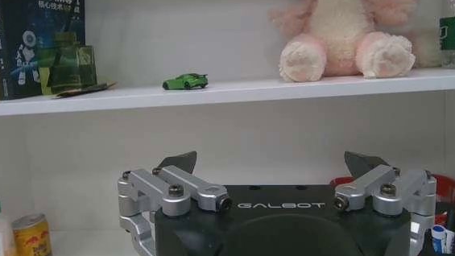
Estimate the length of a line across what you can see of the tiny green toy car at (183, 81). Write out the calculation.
True span ~ 7.8 cm
Edge pixels: (162, 82), (208, 81)
Apparent span = sqrt((208 - 162)**2 + (82 - 81)**2) = 46 px
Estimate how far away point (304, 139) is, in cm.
69.4
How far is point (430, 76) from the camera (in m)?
0.457
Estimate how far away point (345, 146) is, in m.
0.689
